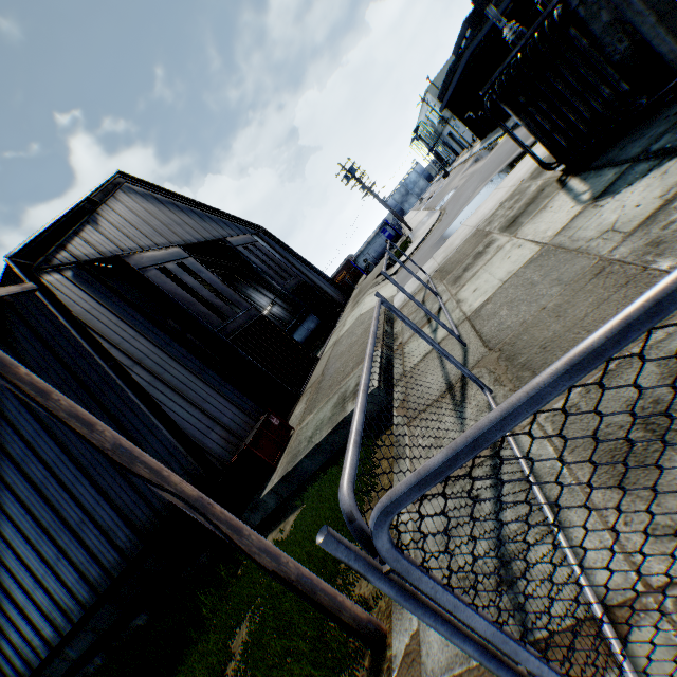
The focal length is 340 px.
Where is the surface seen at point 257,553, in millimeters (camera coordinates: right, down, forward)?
(-844, 2244, 3529)

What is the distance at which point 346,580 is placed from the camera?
5.02m

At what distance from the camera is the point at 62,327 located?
35.8 feet

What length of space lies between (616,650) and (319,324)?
31.6 metres

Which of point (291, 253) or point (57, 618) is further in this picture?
point (291, 253)

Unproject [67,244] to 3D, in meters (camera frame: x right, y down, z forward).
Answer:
(-11.09, -3.83, 13.84)

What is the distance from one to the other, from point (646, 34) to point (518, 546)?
7255 millimetres

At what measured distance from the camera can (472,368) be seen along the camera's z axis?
19.1 ft

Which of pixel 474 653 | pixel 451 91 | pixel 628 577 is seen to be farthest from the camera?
pixel 451 91

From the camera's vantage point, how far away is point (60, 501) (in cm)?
1291

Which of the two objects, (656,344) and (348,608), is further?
(348,608)

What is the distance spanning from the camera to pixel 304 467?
8.94 m

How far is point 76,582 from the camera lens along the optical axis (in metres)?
13.7

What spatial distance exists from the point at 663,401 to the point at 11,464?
772 inches

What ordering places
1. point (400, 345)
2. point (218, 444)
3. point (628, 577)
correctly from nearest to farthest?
point (628, 577) < point (400, 345) < point (218, 444)

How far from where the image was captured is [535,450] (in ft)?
11.7

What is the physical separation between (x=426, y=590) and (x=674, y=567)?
2.09 metres

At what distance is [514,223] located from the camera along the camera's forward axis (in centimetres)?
923

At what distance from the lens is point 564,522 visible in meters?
2.84

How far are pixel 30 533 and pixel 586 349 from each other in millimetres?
20553

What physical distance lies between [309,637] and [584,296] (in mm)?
6008

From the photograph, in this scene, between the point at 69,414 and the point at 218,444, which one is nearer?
the point at 69,414

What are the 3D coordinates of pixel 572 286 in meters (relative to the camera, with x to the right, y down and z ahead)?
(3.48, -0.78, 5.03)
